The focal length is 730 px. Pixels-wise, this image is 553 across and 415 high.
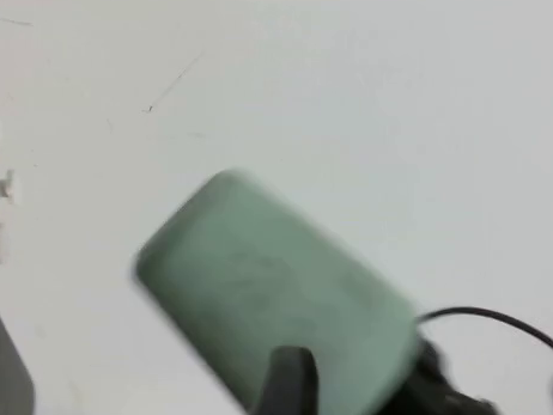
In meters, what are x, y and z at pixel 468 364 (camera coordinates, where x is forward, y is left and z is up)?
(1.155, -0.303, -0.248)

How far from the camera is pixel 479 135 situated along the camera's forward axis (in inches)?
35.01

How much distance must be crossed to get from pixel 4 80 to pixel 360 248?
491 mm

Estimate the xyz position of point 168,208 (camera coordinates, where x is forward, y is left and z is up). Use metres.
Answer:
(0.927, 0.138, -0.002)

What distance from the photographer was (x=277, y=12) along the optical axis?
78.3 cm

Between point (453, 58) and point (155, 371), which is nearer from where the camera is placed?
point (453, 58)

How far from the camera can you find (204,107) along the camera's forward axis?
84.3 centimetres

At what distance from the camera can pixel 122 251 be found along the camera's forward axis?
0.967 m

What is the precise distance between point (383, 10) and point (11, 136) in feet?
1.472

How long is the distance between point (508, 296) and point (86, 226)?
601mm

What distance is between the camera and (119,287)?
1007mm

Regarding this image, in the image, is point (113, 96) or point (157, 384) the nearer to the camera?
point (113, 96)

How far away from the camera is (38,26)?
2.542ft

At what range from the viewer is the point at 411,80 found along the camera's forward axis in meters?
0.840

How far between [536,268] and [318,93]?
427 millimetres

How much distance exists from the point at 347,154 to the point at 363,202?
0.254 ft

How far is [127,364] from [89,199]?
1.035 feet

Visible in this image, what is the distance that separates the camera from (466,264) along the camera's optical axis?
3.333ft

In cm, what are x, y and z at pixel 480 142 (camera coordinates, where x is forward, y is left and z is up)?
(89.6, -24.9, 7.9)

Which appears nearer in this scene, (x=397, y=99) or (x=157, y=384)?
(x=397, y=99)

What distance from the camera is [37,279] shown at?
3.253 feet
